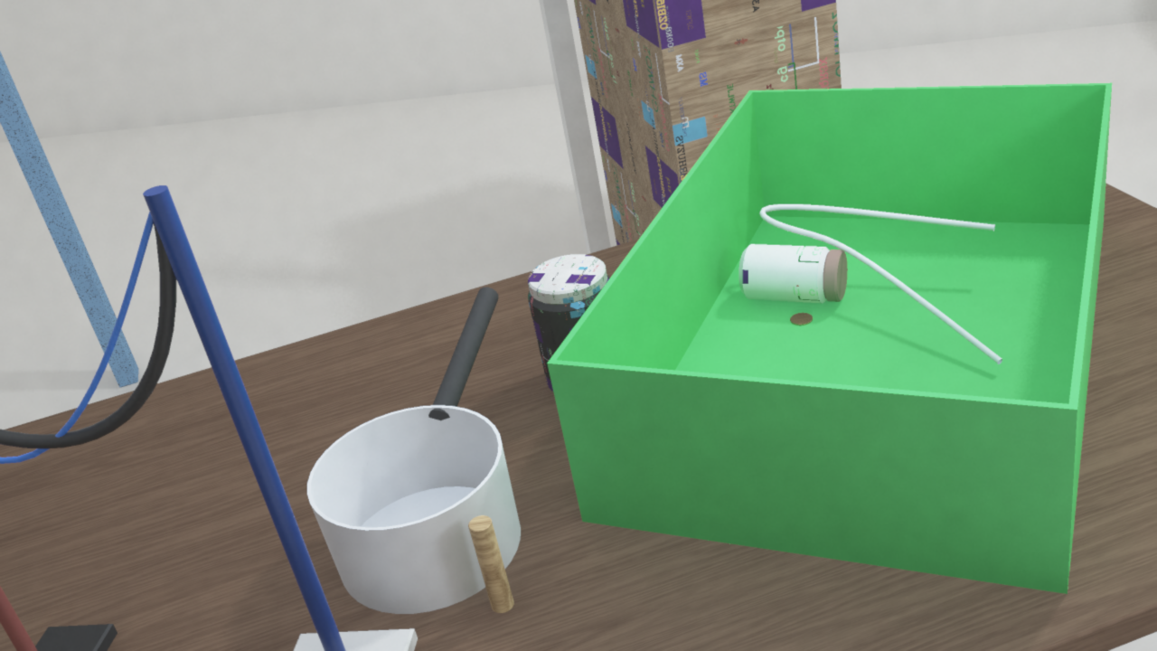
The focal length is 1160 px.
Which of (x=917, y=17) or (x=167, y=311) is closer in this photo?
(x=167, y=311)

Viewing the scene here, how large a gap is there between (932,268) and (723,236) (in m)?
0.235

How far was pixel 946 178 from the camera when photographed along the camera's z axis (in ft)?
4.459

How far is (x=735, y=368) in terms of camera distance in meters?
1.196

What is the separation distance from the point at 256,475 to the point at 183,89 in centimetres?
418.6

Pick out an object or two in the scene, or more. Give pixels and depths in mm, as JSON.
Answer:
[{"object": "coin", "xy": [801, 318], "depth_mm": 1252}]

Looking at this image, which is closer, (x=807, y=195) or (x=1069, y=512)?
(x=1069, y=512)

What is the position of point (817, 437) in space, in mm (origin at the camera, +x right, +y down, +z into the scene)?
(182, 85, 881)

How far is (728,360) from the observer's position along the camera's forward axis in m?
1.211

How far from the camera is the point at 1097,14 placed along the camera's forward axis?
384.5 cm

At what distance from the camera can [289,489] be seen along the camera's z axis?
3.786 ft

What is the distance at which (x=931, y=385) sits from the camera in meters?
1.113

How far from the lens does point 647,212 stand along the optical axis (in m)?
2.599

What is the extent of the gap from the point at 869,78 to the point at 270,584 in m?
3.222

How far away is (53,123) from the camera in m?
4.824

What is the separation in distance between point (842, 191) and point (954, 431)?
63.9cm

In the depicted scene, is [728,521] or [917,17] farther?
[917,17]

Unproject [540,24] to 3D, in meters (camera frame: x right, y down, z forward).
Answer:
(-0.140, -1.093, 4.215)
